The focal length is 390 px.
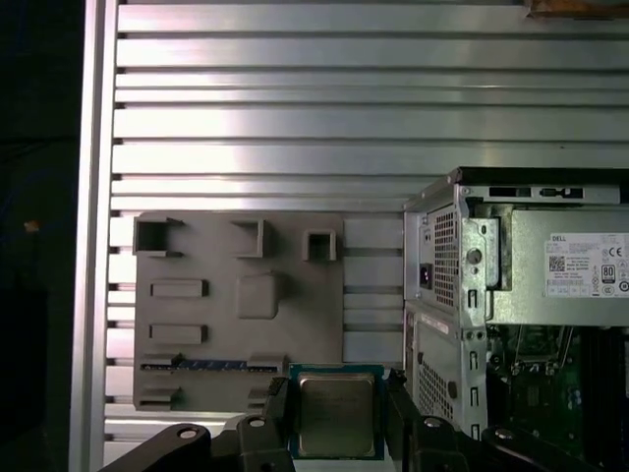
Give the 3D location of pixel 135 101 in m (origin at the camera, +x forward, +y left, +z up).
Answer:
(0.431, 0.198, 0.155)

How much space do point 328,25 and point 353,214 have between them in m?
0.21

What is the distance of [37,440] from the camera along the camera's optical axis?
1.26 metres

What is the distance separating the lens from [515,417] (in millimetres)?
389

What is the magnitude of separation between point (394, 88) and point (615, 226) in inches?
10.14

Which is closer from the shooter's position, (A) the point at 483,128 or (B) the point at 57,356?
(A) the point at 483,128

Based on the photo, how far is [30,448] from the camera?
1258 mm

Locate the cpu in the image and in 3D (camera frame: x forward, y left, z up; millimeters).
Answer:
(338, 415), at (150, -10, -67)

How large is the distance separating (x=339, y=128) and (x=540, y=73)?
23.0cm

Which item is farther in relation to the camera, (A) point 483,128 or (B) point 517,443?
(A) point 483,128

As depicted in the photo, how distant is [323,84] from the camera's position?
0.43 meters

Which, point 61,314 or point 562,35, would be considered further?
point 61,314

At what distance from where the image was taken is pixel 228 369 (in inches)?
15.18

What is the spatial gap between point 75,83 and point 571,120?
1.45 m

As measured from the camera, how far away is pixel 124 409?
1.353 feet

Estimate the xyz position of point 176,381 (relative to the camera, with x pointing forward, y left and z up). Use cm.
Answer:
(40.6, 14.3, -14.6)

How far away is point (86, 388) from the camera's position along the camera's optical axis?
0.42 metres

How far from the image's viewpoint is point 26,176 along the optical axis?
1.29 m
